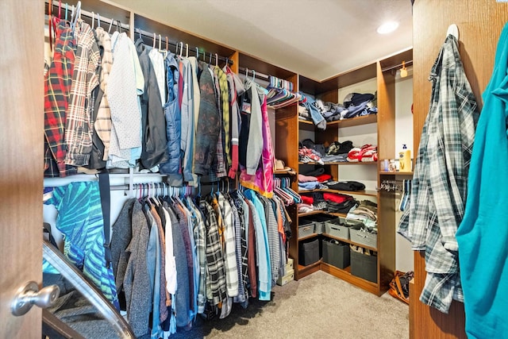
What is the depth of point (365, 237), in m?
2.129
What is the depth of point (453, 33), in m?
0.779
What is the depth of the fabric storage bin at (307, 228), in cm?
238.9
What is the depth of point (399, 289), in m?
1.979
